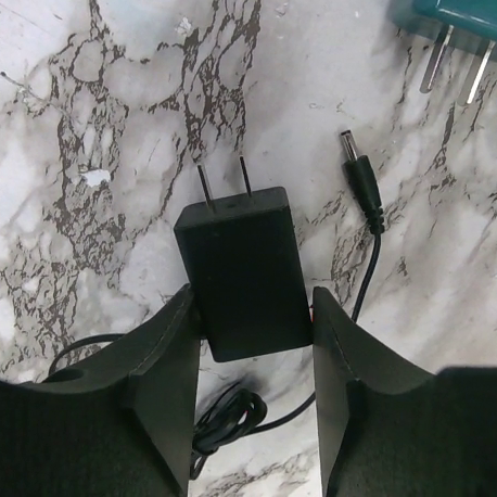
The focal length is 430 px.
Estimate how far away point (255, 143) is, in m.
0.140
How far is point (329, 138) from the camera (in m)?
0.140
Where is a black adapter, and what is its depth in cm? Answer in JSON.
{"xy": [237, 241], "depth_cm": 12.5}
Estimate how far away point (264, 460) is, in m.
0.191
